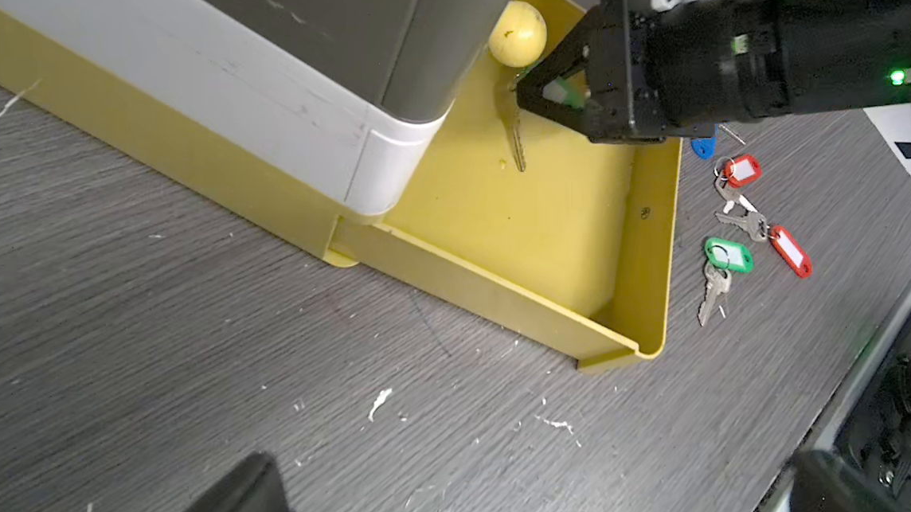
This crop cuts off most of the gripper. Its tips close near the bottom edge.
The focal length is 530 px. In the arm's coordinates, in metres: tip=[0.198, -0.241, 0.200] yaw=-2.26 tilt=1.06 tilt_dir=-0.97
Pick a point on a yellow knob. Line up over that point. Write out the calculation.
Yellow knob: at (515, 35)
Going straight down, the gripper lands at: (348, 500)
Error right in the image ≈ 0.029 m
Error up in the image ≈ 0.174 m
Image right, in the arm's axes = (cos(yaw), sin(yaw)) = (cos(-2.26), sin(-2.26)) = (-0.636, -0.772)
Image up, in the arm's axes = (-sin(yaw), cos(yaw)) = (0.772, -0.636)
Move = error right × image right + error up × image up = 0.029 × (-0.636, -0.772) + 0.174 × (0.772, -0.636) = (0.116, -0.133) m
Goal = tip + move = (0.198, -0.241) + (0.116, -0.133) = (0.314, -0.374) m
Distance to move = √(0.116² + (-0.133)²) = 0.176 m
Already lined up (within 0.02 m)? 0.176 ≥ 0.02, so no
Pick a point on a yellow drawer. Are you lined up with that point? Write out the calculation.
Yellow drawer: at (654, 254)
Going straight down, the gripper lands at: (348, 500)
Error right in the image ≈ 0.157 m
Error up in the image ≈ 0.123 m
Image right, in the arm's axes = (cos(yaw), sin(yaw)) = (cos(-2.26), sin(-2.26)) = (-0.636, -0.772)
Image up, in the arm's axes = (-sin(yaw), cos(yaw)) = (0.772, -0.636)
Move = error right × image right + error up × image up = 0.157 × (-0.636, -0.772) + 0.123 × (0.772, -0.636) = (-0.005, -0.199) m
Goal = tip + move = (0.198, -0.241) + (-0.005, -0.199) = (0.193, -0.440) m
Distance to move = √((-0.005)² + (-0.199)²) = 0.199 m
Lined up (within 0.02 m)? 0.199 ≥ 0.02, so no
